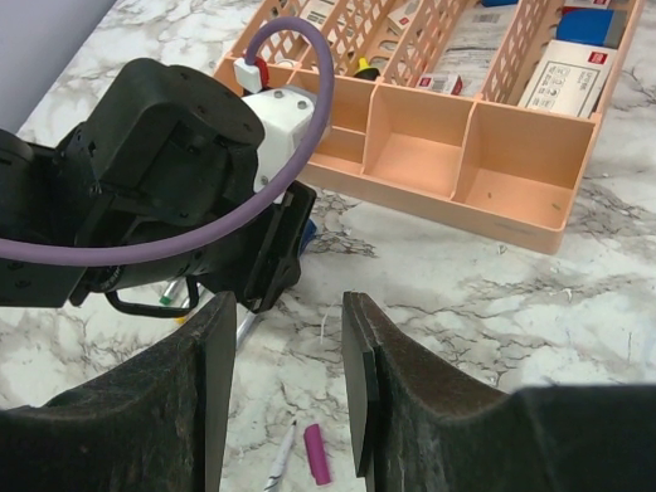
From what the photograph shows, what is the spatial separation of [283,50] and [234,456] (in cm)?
40.3

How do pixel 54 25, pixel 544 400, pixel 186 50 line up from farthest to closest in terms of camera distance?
pixel 54 25 → pixel 186 50 → pixel 544 400

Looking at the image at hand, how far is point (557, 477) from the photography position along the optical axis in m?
0.032

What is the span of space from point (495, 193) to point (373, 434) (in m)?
0.369

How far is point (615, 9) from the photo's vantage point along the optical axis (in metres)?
0.448

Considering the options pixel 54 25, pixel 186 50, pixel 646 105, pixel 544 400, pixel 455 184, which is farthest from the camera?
pixel 54 25

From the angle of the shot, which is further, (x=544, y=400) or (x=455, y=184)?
(x=455, y=184)

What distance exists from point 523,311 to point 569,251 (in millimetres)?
61

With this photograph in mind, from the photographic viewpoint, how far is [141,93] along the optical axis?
0.676 ft

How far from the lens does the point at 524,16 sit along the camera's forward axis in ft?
1.368

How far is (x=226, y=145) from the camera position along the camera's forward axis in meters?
0.228

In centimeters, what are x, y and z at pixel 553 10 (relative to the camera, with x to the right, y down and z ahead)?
(22.0, -23.0, 48.4)

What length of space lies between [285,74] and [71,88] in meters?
0.393

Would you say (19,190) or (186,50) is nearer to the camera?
(19,190)

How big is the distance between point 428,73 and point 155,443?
472 mm

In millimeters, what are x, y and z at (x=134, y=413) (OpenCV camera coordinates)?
(-25, 21, 62)

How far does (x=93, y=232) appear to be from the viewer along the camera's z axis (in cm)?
22.6

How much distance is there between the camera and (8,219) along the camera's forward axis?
196mm

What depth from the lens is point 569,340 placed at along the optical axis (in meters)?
0.361

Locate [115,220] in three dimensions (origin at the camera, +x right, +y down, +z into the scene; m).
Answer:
(-0.102, -0.012, 0.233)

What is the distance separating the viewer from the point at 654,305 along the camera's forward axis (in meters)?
0.355

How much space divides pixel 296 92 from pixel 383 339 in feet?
0.819

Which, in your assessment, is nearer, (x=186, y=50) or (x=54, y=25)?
(x=186, y=50)
